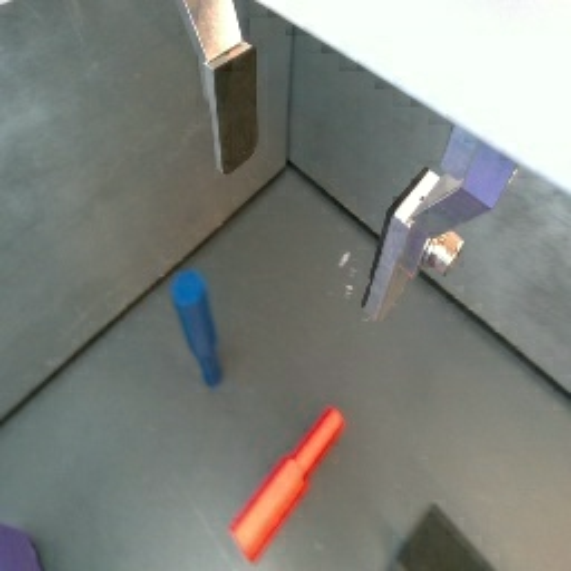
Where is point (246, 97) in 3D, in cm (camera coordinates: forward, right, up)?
(12.3, -1.1, 5.1)

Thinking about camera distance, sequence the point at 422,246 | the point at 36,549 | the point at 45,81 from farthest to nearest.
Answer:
the point at 45,81 → the point at 36,549 → the point at 422,246

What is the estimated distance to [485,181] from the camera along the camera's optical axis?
8.8 centimetres

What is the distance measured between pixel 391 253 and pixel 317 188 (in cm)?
31.0

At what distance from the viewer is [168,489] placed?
26.4 cm

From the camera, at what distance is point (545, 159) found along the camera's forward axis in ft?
0.20

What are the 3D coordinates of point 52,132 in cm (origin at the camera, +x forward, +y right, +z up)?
(29.6, -19.4, 10.0)

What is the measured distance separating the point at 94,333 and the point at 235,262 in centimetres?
14.1

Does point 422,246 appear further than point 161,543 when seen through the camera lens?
No

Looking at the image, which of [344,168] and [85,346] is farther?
[344,168]

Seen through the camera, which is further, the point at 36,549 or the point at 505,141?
the point at 36,549

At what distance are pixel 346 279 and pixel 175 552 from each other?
0.23 meters

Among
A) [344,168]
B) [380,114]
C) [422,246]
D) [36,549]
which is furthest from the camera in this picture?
[344,168]

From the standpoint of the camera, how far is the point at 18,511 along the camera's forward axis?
0.26 m

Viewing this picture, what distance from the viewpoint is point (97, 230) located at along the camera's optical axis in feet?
1.04

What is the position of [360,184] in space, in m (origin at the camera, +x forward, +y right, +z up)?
(0.379, 0.088, 0.085)

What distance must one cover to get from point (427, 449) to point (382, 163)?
0.21 metres

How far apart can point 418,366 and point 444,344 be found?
3.3cm

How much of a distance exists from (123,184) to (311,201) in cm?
19.8

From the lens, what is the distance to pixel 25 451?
10.96 inches

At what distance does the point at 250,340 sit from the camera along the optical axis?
0.32 meters

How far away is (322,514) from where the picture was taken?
0.26 metres

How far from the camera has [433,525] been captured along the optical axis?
0.22m
